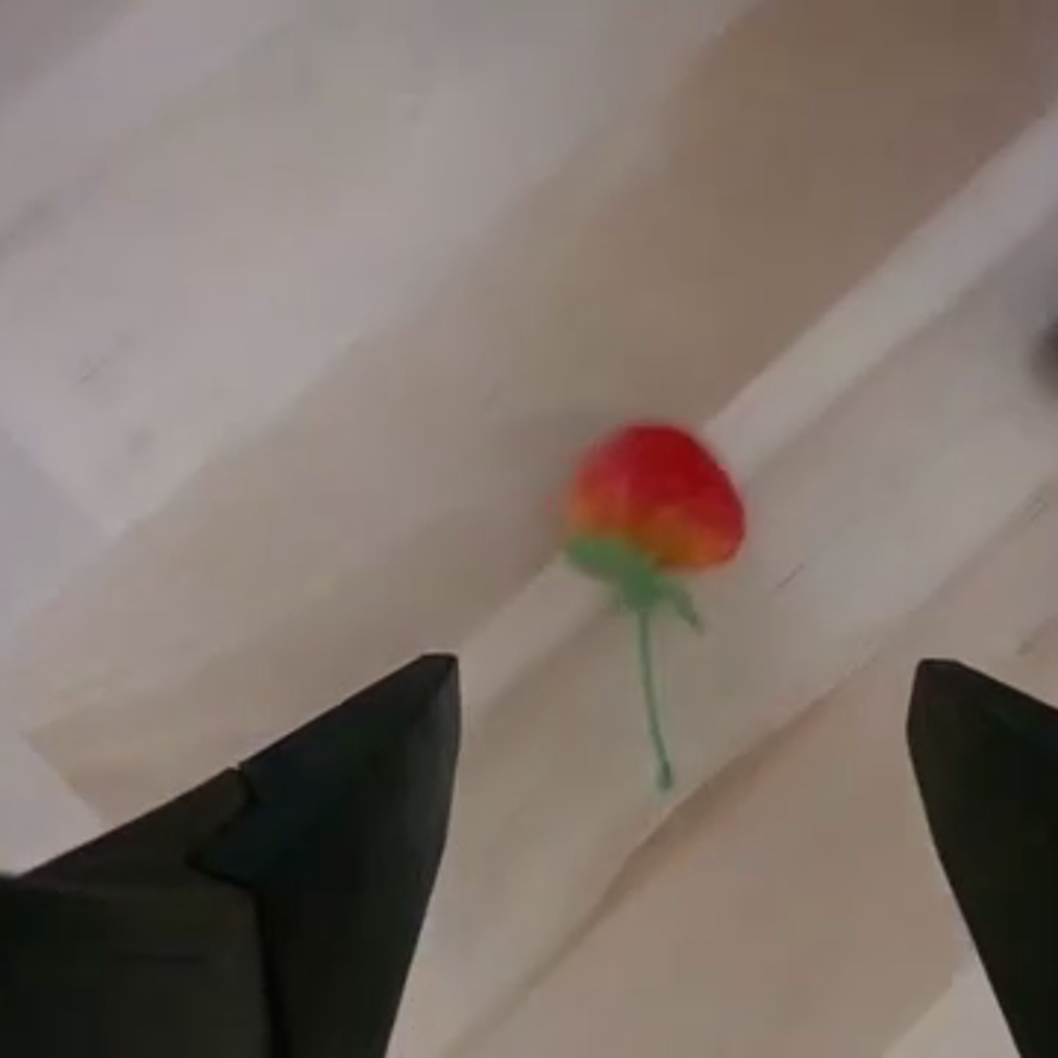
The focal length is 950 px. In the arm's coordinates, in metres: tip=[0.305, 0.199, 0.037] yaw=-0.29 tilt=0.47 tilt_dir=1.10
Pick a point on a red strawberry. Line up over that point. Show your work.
Red strawberry: at (653, 504)
Where the gripper would land: (626, 689)
Gap right in the picture ~ 0.001 m
Gap up in the picture ~ 0.027 m
Picture right, in the arm's axes = (cos(yaw), sin(yaw)) = (cos(-0.29), sin(-0.29)) = (0.958, -0.286)
Picture up, in the arm's axes = (-sin(yaw), cos(yaw)) = (0.286, 0.958)
Move = gap right * picture right + gap up * picture up = 0.001 * (0.958, -0.286) + 0.027 * (0.286, 0.958) = (0.009, 0.026) m
Goal = tip + move = (0.305, 0.199) + (0.009, 0.026) = (0.314, 0.225) m
Length of the move = sqrt(0.009**2 + 0.026**2) = 0.028 m
Lined up before moving (within 0.02 m)? 0.028 >= 0.02, so no
